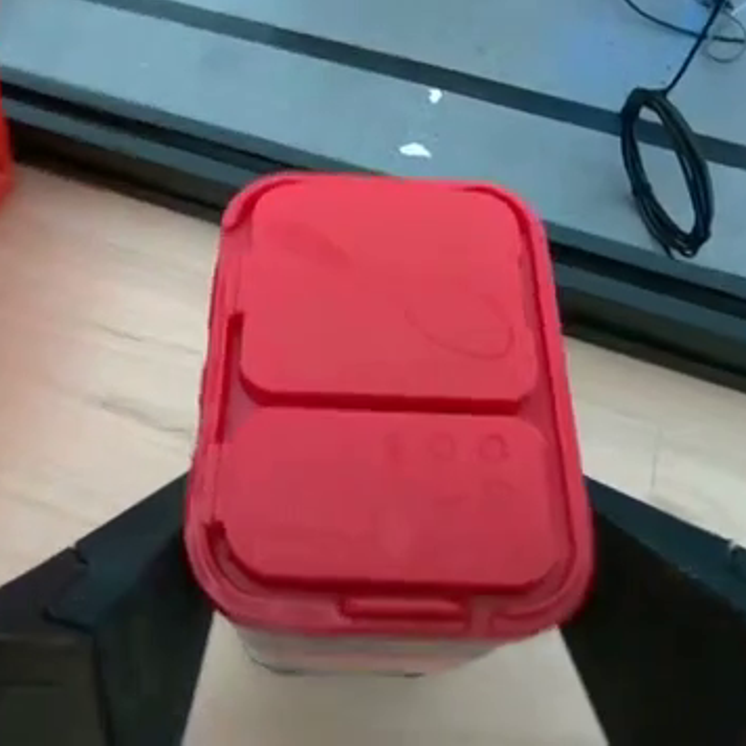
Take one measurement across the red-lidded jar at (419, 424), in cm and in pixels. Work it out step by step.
Actual span: about 4.7 cm
Endpoints: (200, 424), (573, 424)
Apparent span = 573 - 200 = 373 px
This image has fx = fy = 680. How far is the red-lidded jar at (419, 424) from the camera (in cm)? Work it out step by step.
Distance from the camera = focal length * actual span / apparent span = 680 * 4.7 / 373 = 8.6 cm
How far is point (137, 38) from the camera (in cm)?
150.5
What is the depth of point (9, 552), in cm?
15.8
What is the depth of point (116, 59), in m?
1.469
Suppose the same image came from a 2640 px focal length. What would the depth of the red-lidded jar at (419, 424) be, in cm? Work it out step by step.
Distance from the camera = focal length * actual span / apparent span = 2640 * 4.7 / 373 = 33.3 cm
